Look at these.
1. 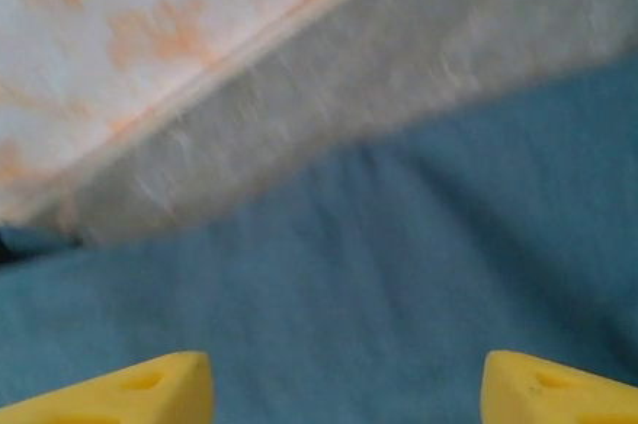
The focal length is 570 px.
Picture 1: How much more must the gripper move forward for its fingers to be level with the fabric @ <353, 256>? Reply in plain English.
Roughly 0.147 m ahead of the tips.

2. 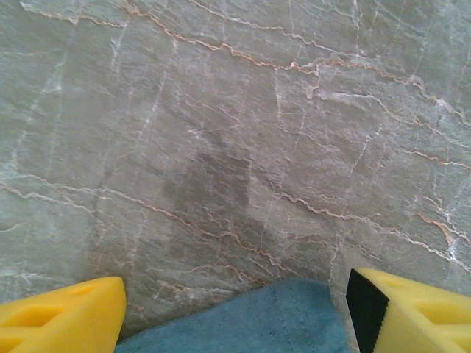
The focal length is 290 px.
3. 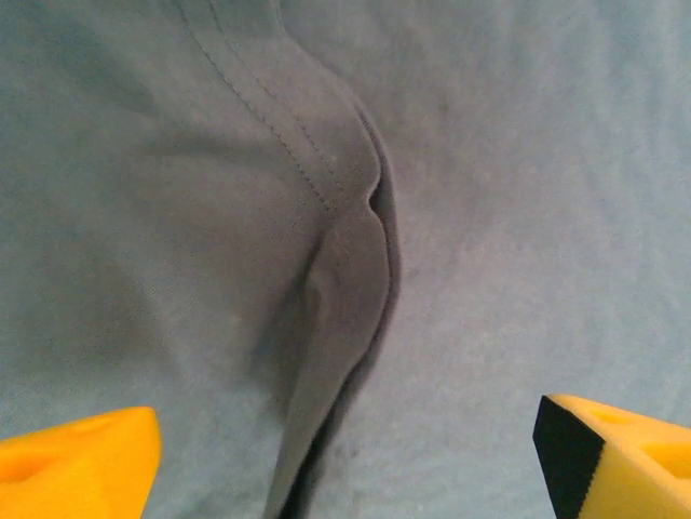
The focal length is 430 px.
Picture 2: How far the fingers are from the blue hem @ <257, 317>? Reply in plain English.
Roughly 0.018 m.

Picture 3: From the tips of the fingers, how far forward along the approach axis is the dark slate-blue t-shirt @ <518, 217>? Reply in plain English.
It's 0.071 m.

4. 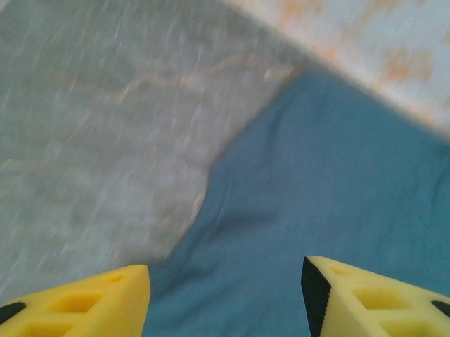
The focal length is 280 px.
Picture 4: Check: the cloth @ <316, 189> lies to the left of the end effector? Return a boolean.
False

